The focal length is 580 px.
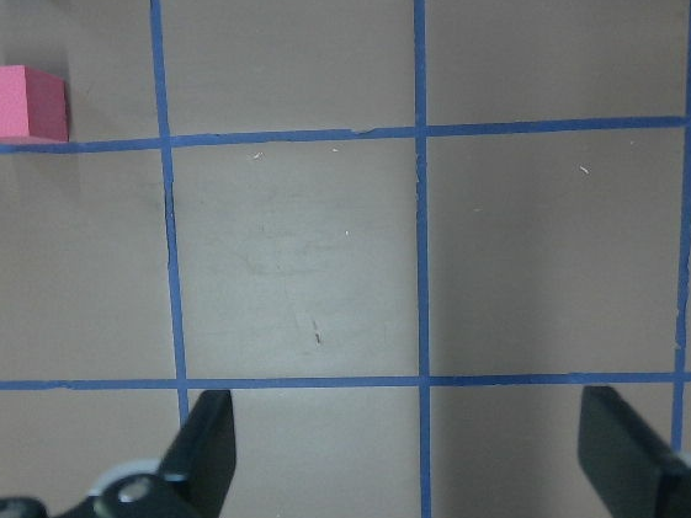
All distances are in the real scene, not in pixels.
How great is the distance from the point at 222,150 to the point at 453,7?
0.245 meters

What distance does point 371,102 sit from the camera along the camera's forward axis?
1.716ft

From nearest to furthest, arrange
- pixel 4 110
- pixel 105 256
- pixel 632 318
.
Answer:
pixel 4 110
pixel 632 318
pixel 105 256

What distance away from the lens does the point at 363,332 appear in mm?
552

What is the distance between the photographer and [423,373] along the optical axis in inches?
21.73

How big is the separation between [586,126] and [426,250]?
181 millimetres

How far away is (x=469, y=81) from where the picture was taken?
1.683 feet

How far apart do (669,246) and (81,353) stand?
0.571 m

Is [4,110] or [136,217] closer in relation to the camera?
[4,110]

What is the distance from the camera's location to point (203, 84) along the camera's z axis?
21.01 inches

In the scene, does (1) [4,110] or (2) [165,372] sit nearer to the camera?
(1) [4,110]

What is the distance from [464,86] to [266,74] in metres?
0.180

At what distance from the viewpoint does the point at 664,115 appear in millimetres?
502

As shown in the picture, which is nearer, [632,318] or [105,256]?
[632,318]

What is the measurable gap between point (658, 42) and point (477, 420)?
0.381m

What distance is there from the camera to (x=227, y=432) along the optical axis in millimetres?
138

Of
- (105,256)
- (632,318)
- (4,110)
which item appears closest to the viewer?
(4,110)

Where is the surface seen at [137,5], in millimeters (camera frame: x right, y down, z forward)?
(-189, -231, 529)

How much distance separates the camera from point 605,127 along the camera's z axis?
50.8 centimetres

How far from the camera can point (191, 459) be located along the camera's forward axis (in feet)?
0.369

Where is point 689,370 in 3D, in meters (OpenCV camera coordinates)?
(0.323, 0.105, 0.530)

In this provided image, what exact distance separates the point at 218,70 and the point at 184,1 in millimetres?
68

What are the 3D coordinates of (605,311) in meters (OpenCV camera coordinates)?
(0.242, 0.049, 0.529)
